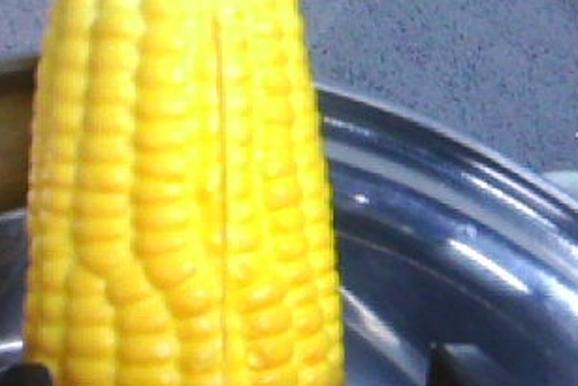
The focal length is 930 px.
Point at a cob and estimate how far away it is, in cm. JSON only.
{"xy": [185, 307], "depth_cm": 11.5}
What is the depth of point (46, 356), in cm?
11.6
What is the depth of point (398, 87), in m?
0.418
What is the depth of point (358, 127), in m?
0.179
